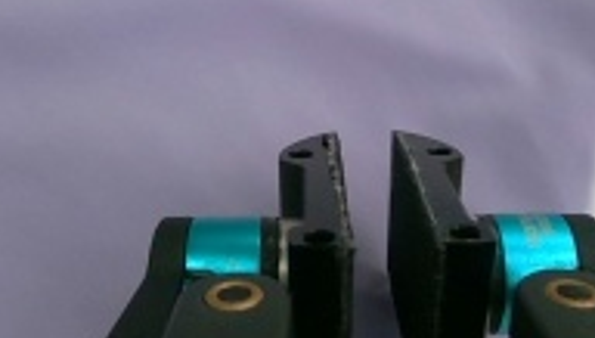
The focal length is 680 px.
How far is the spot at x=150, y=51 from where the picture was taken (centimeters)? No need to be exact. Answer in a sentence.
The spot at x=150, y=51 appears at a camera distance of 15 centimeters.

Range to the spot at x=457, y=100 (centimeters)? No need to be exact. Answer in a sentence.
The distance from the camera to the spot at x=457, y=100 is 14 centimeters.

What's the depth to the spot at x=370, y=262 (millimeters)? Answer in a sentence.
The camera sees the spot at x=370, y=262 at a depth of 113 millimeters.

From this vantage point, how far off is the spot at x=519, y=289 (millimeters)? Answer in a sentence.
The z-distance from the camera to the spot at x=519, y=289 is 74 millimeters.

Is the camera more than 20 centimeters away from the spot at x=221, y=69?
no

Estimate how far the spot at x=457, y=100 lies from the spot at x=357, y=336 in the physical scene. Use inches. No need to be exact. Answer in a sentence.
From the spot at x=357, y=336 to the spot at x=457, y=100 it is 2 inches.

